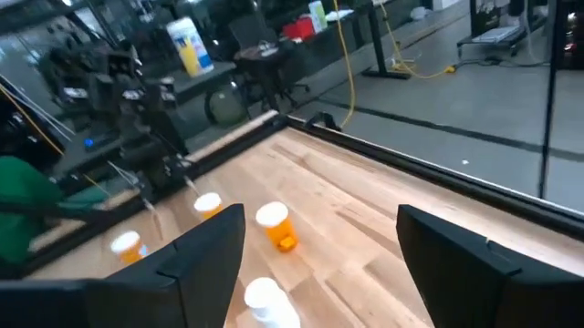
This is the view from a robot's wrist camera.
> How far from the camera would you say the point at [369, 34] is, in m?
4.057
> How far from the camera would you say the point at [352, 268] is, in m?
0.385
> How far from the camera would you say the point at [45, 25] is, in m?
2.769
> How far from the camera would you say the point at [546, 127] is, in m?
1.008
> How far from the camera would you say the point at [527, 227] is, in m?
0.348
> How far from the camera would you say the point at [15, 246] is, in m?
0.844
